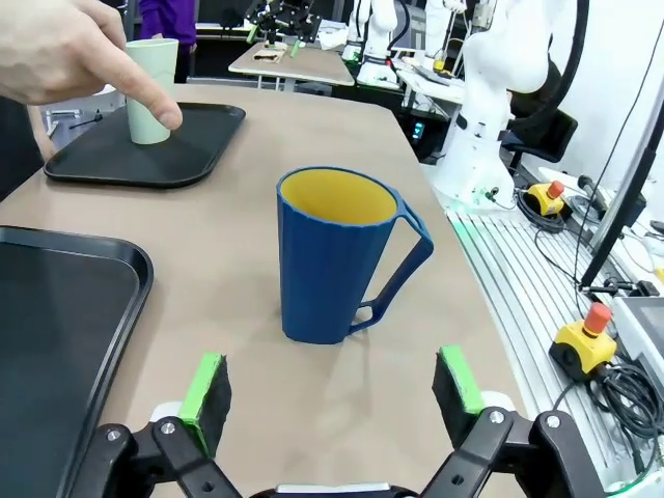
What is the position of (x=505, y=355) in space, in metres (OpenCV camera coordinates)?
(0.154, 0.089, 0.300)

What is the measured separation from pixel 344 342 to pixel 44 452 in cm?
23.4

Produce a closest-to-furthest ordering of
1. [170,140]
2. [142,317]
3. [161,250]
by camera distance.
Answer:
1. [142,317]
2. [161,250]
3. [170,140]

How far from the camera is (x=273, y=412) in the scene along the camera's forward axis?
0.23m

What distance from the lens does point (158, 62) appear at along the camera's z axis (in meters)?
0.44

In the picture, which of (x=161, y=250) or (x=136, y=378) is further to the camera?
(x=161, y=250)

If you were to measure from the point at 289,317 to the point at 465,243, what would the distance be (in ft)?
1.70

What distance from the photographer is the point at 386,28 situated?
1.53 m

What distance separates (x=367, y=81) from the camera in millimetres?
1707

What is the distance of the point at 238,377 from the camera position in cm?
24.5

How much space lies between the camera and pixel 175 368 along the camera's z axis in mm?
238

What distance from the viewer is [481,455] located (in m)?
0.08

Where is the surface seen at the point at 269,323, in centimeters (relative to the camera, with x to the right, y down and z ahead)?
(-4.9, 5.3, 28.8)

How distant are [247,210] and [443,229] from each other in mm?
240

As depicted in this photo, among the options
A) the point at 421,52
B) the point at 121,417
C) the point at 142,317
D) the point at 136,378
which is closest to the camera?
the point at 121,417

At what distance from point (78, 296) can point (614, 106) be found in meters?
3.03

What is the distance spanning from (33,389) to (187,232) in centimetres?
21.5

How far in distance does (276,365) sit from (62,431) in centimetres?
15.9

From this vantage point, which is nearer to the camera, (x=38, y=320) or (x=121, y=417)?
(x=121, y=417)

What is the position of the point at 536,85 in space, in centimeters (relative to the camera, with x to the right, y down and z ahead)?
(40.7, -33.5, 61.4)

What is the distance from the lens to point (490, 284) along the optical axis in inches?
23.93

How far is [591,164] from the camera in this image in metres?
2.27

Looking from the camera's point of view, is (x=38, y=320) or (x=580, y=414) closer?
(x=38, y=320)
